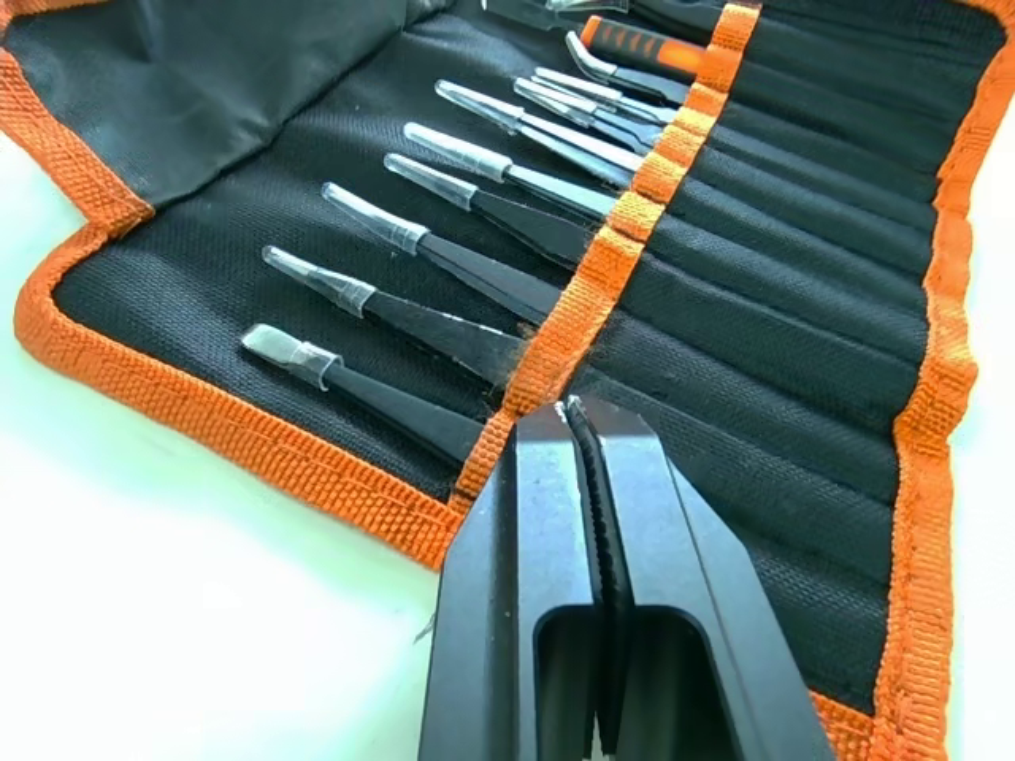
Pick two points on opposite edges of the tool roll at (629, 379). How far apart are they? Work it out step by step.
Physical size ≈ 15.9 cm
Opposite edges: (80, 379), (971, 379)
Apparent size = 971 − 80 = 891 px
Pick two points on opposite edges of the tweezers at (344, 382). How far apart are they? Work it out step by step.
Physical size ≈ 4.6 cm
Opposite edges: (246, 333), (471, 446)
Apparent size = √((471 − 246)² + (446 − 333)²) = 252 px
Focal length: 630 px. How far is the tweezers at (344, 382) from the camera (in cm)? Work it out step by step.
Distance from the camera = focal length × physical size / apparent size = 630 × 4.6 / 252 = 11.5 cm
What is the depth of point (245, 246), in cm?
12.0
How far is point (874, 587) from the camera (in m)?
0.10
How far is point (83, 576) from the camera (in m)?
0.09
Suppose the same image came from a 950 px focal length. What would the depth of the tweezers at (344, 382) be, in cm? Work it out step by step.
Distance from the camera = focal length × physical size / apparent size = 950 × 4.6 / 252 = 17.3 cm
